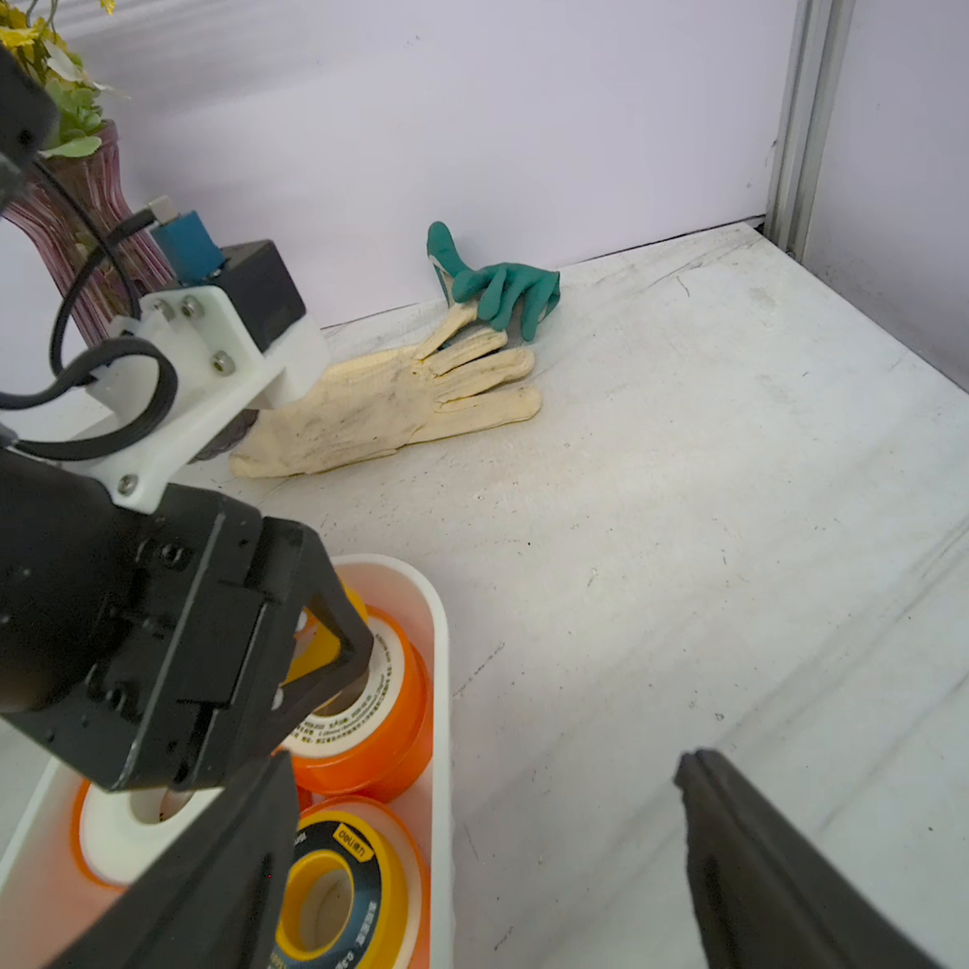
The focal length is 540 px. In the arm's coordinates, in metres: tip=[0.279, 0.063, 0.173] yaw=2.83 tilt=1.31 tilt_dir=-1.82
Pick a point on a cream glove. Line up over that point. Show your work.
Cream glove: pixel (384, 401)
Where the gripper would land: (569, 965)
Offset right in the image: about -0.112 m
Offset up in the image: about 0.332 m
Image right, in the arm's axes = (cos(yaw), sin(yaw)) = (cos(2.83), sin(2.83)) = (-0.952, 0.307)
Image up, in the arm's axes = (-sin(yaw), cos(yaw)) = (-0.307, -0.952)
Move = offset right * image right + offset up * image up = -0.112 * (-0.952, 0.307) + 0.332 * (-0.307, -0.952) = (0.005, -0.350) m
New position = tip + move = (0.279, 0.063) + (0.005, -0.350) = (0.284, -0.287) m
Distance to move = sqrt(0.005^2 + (-0.350)^2) = 0.350 m
Lined up before the move (within 0.02 m)? 0.350 >= 0.02, so no
